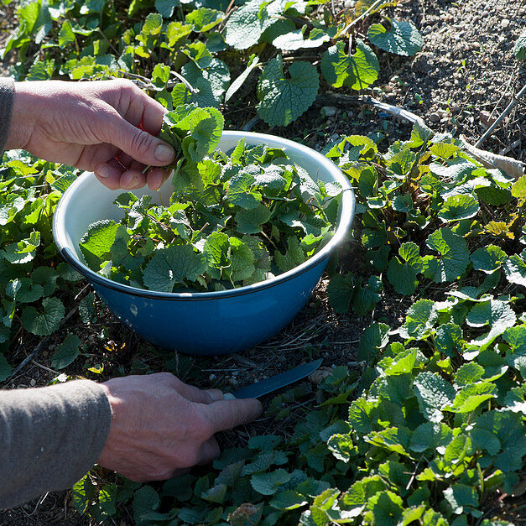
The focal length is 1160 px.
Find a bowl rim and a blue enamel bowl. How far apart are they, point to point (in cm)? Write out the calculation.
Bowl rim: at (229, 293), depth ≈ 96.5 cm
Blue enamel bowl: at (207, 308), depth ≈ 99.0 cm
Offset across the image ≈ 2.2 cm
Depth offset = 99.0 - 96.5 = 2.5 cm
Straight-line distance = √(offset across the image² + depth offset²) = √(2.2² + 2.5²) = 3.3 cm
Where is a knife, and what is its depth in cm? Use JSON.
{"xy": [274, 382], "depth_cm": 104.4}
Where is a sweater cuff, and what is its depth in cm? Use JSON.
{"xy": [88, 427], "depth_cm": 86.0}
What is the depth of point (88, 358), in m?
1.137
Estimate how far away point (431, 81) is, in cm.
122.8
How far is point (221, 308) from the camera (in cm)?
99.1
